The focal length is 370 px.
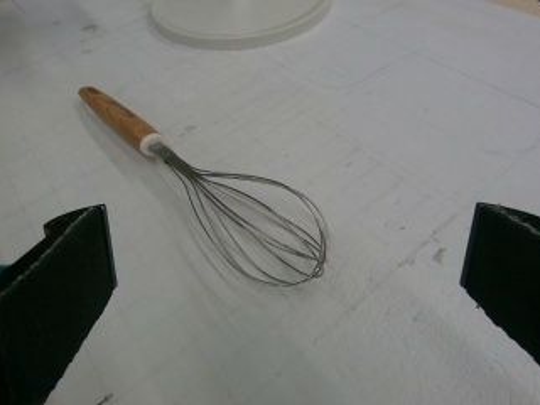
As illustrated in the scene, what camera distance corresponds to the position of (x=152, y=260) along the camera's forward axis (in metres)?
0.212

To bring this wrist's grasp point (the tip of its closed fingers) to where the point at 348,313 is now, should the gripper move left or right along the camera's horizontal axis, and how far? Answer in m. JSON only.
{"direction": "right", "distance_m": 0.037}

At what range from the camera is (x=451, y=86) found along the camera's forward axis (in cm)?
30.0

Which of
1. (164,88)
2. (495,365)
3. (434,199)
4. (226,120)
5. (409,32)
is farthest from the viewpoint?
(409,32)

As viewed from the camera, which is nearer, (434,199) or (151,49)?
(434,199)

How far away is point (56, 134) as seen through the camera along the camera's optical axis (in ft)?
0.957

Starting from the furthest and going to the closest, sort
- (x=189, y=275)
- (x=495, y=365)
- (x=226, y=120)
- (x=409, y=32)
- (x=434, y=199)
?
(x=409, y=32)
(x=226, y=120)
(x=434, y=199)
(x=189, y=275)
(x=495, y=365)

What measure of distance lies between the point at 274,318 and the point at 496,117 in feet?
0.720

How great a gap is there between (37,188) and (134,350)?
15.0 cm

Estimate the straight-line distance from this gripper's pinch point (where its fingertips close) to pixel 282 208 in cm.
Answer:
11.9

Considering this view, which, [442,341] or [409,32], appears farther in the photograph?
[409,32]

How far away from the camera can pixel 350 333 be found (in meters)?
0.181

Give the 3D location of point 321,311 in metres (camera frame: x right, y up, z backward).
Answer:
(0.026, -0.055, -0.189)

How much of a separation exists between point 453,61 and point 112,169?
295mm

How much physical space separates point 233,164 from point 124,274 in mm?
104

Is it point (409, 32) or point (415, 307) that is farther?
point (409, 32)

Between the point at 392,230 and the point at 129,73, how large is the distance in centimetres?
27.9

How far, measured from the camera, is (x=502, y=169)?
0.795 ft

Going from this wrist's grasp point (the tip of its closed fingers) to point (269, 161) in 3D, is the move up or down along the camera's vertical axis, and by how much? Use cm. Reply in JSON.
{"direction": "up", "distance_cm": 3.5}

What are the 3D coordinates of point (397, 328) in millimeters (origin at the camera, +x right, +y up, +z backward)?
(62, -61, -182)

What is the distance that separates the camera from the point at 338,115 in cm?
28.5

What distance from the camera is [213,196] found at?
0.240 metres

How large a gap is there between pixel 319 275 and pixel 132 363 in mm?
105

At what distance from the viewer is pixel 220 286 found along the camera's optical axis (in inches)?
7.87

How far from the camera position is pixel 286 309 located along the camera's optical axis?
190 millimetres

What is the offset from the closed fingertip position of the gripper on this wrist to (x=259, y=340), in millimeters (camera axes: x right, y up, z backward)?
(-7, -61, -68)

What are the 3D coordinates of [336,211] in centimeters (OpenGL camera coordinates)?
(4.0, -0.6, -22.8)
